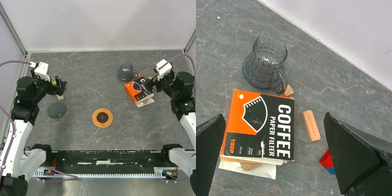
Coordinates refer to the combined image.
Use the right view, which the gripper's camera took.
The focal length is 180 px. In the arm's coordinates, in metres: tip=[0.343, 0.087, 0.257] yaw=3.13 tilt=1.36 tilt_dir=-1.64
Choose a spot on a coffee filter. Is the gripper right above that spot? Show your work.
Coffee filter: pixel (265, 171)
Going straight down, the gripper lands at: (247, 154)
Gap right in the picture ≈ 0.044 m
Gap up in the picture ≈ -0.025 m
Picture right, in the arm's axes = (cos(yaw), sin(yaw)) = (cos(3.13), sin(3.13)) = (-1.000, 0.012)
Picture up, in the arm's axes = (-sin(yaw), cos(yaw)) = (-0.012, -1.000)
Move = gap right · picture right + gap up · picture up = 0.044 · (-1.000, 0.012) + (-0.025) · (-0.012, -1.000) = (-0.044, 0.026) m
New position = tip + move = (0.343, 0.087) + (-0.044, 0.026) = (0.299, 0.113) m
Length of the move = √((-0.044)² + 0.026²) = 0.051 m
Lined up (within 0.02 m)? 0.051 ≥ 0.02, so no
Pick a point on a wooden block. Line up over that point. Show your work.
Wooden block: pixel (311, 125)
Going straight down, the gripper lands at: (247, 154)
Gap right in the picture ≈ 0.150 m
Gap up in the picture ≈ 0.078 m
Picture right, in the arm's axes = (cos(yaw), sin(yaw)) = (cos(3.13), sin(3.13)) = (-1.000, 0.012)
Picture up, in the arm's axes = (-sin(yaw), cos(yaw)) = (-0.012, -1.000)
Move = gap right · picture right + gap up · picture up = 0.150 · (-1.000, 0.012) + 0.078 · (-0.012, -1.000) = (-0.151, -0.076) m
New position = tip + move = (0.343, 0.087) + (-0.151, -0.076) = (0.192, 0.011) m
Length of the move = √((-0.151)² + (-0.076)²) = 0.169 m
Lined up before the move (within 0.02 m)? 0.169 ≥ 0.02, so no
